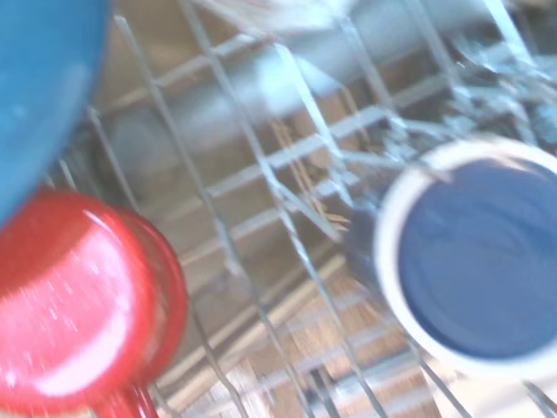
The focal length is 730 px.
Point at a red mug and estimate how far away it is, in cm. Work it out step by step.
Pixel: (63, 318)
Edges: (32, 416), (115, 210)
Size in the image = sqrt((115 - 32)**2 + (416 - 210)**2) = 222 px
Actual size ~ 7.9 cm
Distance = focal length * actual size / size in the image = 730 * 7.9 / 222 = 26.0 cm
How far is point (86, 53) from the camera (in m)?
0.252
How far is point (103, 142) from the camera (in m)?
0.360
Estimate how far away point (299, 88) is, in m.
0.360
